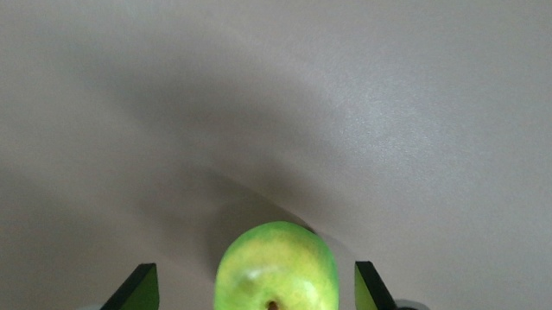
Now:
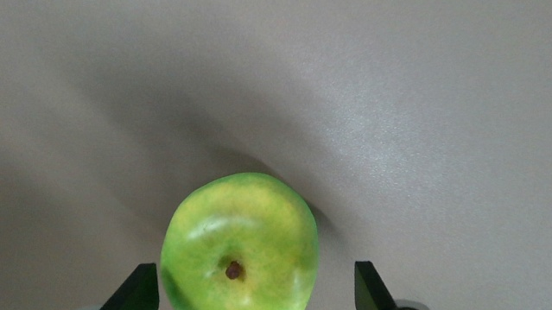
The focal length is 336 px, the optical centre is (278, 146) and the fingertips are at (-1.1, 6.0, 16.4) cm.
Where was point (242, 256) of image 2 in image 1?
[277, 298]
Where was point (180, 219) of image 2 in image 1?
[223, 277]
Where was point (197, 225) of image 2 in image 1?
[238, 280]
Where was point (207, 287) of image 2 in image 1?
out of view
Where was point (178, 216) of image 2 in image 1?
[221, 274]
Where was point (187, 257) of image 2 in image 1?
[235, 306]
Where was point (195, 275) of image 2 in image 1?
out of view
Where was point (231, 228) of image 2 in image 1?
[265, 278]
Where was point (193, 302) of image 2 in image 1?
out of view
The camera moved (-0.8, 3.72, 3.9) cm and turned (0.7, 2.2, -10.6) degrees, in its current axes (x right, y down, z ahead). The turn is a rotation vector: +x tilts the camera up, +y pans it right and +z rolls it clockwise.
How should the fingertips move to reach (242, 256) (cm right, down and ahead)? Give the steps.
Match in image 1: (277, 298)
Lens distortion: small
Without the rotation = (277, 298) rotated by (-0.7, -2.2, 10.6) degrees = (236, 299)
Parallax in y = 299 − 256 = 43 px
Pixels from centre = 299 − 146 = 153 px
Depth = (focal length × move down − pixels from centre × move ahead) ÷ parallax = (336 × 3.72 − 153 × 3.9) ÷ 43 = (1249.92 − 596.7) ÷ 43 = 653.22 ÷ 43 = 15.2 cm
Right of the camera = (x − centre x) × depth ÷ focal length = (242 − 278) × 15.2 ÷ 336 = -1.6 cm
Down from the camera = (y − centre y) × depth ÷ focal length = (256 − 146) × 15.2 ÷ 336 = 5.0 cm
From the fingertips = (right, down, depth) − fingertips = (-1.6, 5.0, 15.2) − (-1.1, 6.0, 16.4) = (-0.5, -1.0, -1.2) cm
Between the fingers? maybe
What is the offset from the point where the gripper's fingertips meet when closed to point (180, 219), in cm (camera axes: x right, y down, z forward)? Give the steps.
Match in image 1: (223, 277)
Lens distortion: small
Without the rotation = (223, 277) rotated by (-0.7, -2.2, 10.6) degrees = (186, 269)
Parallax in y = 269 − 219 = 50 px
Pixels from centre = 269 − 146 = 123 px
Depth = (focal length × move down − pixels from centre × move ahead) ÷ parallax = (336 × 3.72 − 123 × 3.9) ÷ 50 = (1249.92 − 479.7) ÷ 50 = 770.22 ÷ 50 = 15.4 cm
Right of the camera = (x − centre x) × depth ÷ focal length = (180 − 278) × 15.4 ÷ 336 = -4.5 cm
Down from the camera = (y − centre y) × depth ÷ focal length = (219 − 146) × 15.4 ÷ 336 = 3.3 cm
From the fingertips = (right, down, depth) − fingertips = (-4.5, 3.3, 15.4) − (-1.1, 6.0, 16.4) = (-3.4, -2.7, -1.0) cm
Between the fingers? no
